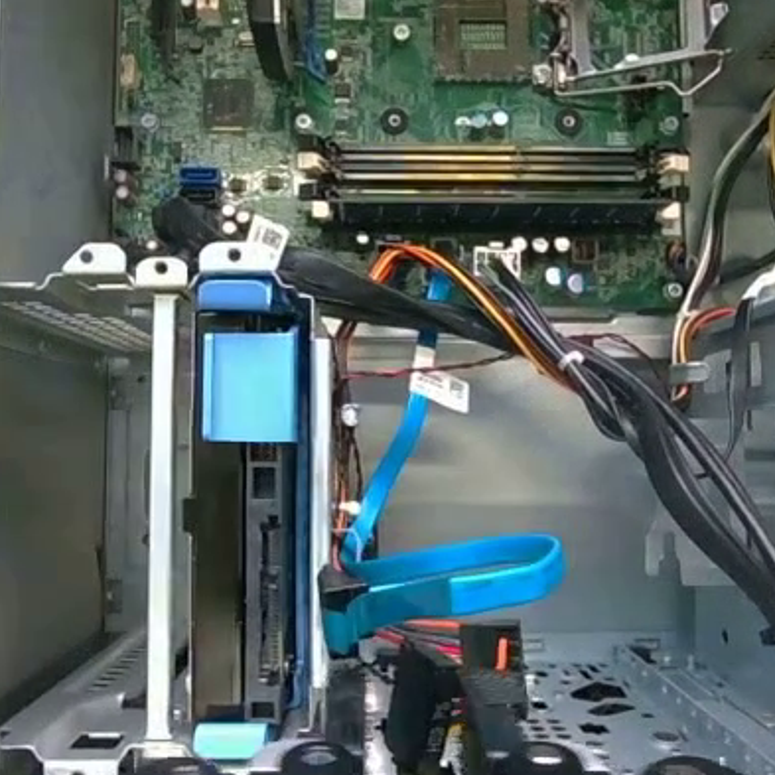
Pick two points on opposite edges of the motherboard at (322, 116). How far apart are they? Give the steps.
Actual size ≈ 24.3 cm
Edge pixels: (117, 116), (683, 116)
Apparent size = 683 - 117 = 566 px
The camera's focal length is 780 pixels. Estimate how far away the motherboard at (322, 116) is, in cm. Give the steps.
Depth = focal length × actual size / apparent size = 780 × 24.3 / 566 = 33.5 cm
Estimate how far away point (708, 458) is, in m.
0.24
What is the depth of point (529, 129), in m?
0.33
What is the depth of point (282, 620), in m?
0.19
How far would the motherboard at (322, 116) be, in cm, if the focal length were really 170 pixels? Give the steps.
Depth = focal length × actual size / apparent size = 170 × 24.3 / 566 = 7.3 cm
